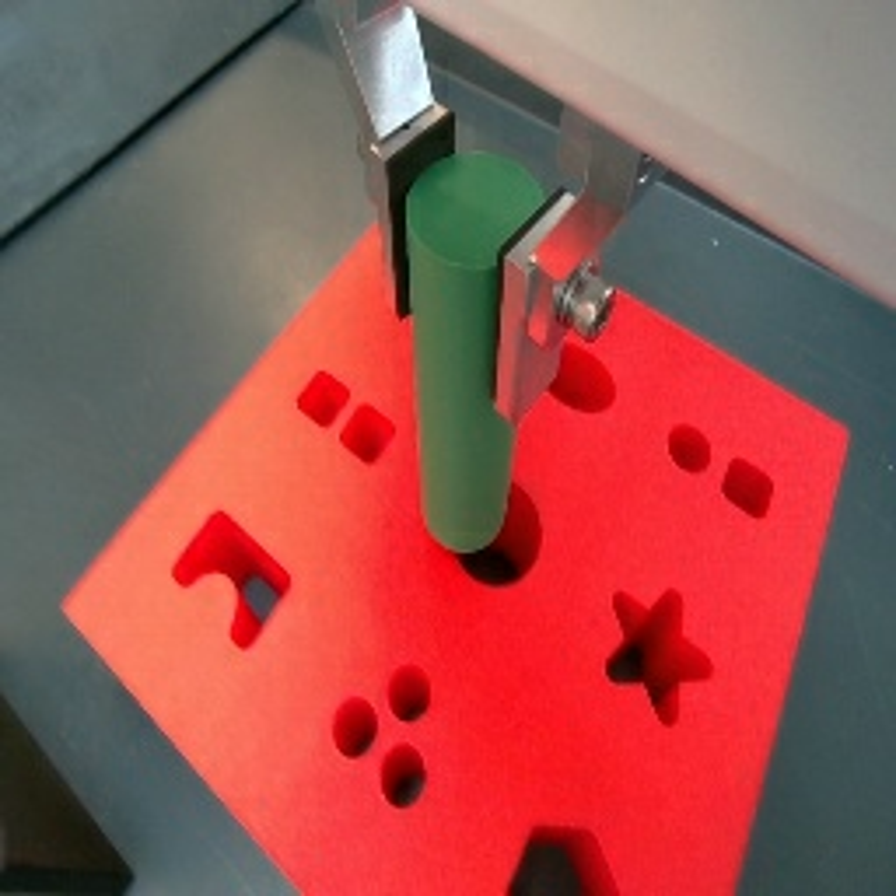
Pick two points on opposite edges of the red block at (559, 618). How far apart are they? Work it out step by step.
Real size ≈ 24.7 cm
Edge pixels: (136, 513), (788, 676)
Size in the image = √((788 - 136)² + (676 - 513)²) = 672 px
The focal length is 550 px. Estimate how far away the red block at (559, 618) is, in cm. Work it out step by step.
Distance = focal length × real size / size in the image = 550 × 24.7 / 672 = 20.2 cm
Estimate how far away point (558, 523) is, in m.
0.213
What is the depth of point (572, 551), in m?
0.208
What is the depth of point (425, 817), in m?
0.171
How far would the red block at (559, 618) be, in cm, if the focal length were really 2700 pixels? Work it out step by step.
Distance = focal length × real size / size in the image = 2700 × 24.7 / 672 = 99.2 cm
